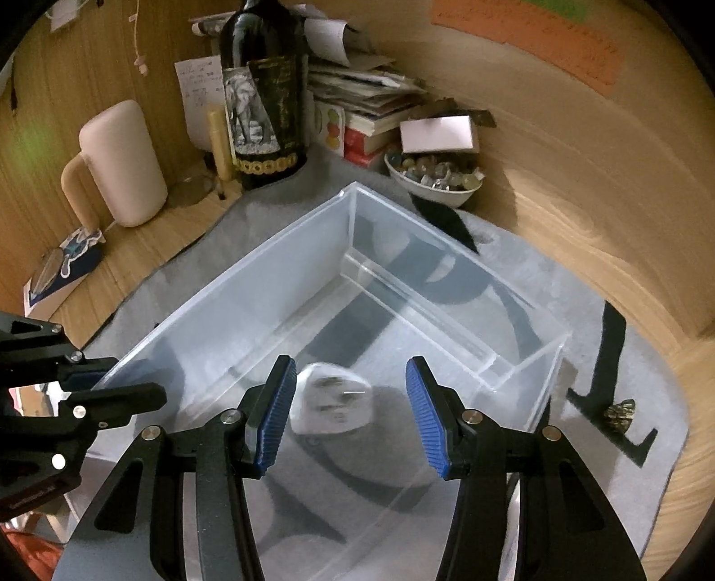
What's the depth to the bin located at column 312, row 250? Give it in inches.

Roughly 6.8 in

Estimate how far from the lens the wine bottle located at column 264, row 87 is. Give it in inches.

Roughly 6.7 in

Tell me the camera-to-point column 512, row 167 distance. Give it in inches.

Roughly 10.4 in

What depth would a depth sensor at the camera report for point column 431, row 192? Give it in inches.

Roughly 9.7 in

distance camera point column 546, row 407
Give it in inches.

Roughly 6.6 in

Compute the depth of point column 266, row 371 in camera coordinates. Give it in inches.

Roughly 6.8 in

